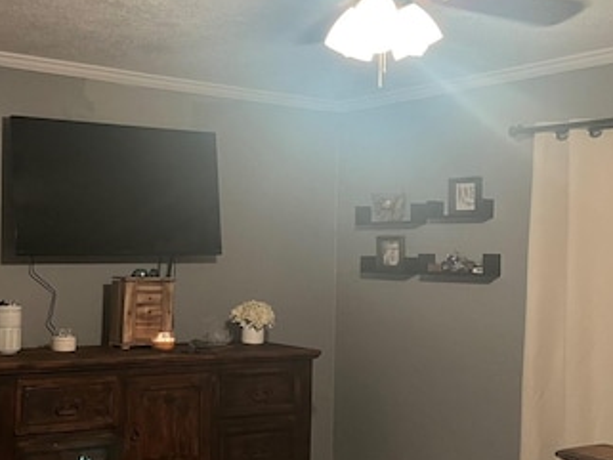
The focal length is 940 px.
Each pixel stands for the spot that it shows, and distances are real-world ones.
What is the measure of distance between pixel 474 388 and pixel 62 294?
193 cm

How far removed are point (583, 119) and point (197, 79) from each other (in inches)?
68.2

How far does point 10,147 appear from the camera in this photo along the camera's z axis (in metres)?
4.02

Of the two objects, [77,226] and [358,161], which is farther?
[358,161]

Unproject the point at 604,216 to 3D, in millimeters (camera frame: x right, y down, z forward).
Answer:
(1171, -52, 3847)

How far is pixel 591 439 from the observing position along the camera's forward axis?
3853mm

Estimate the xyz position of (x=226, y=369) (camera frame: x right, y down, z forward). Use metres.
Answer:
(-0.35, 0.61, 4.10)

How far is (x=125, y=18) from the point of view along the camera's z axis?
3.31 m

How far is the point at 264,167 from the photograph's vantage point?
4.88 m

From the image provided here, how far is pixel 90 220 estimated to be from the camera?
4111 mm

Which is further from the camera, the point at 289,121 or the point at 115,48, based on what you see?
the point at 289,121

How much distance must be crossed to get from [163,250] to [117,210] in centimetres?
31

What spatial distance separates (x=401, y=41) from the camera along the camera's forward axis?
2.35 meters

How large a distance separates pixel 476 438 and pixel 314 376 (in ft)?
3.47

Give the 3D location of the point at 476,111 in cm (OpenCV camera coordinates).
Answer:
(78, -55, 447)

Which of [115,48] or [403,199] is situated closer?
[115,48]

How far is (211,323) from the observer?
4.66 metres

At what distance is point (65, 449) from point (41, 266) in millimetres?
870

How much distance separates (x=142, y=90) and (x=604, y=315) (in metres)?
2.26

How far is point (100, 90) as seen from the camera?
4.27m

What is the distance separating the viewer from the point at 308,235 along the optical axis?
16.6 ft
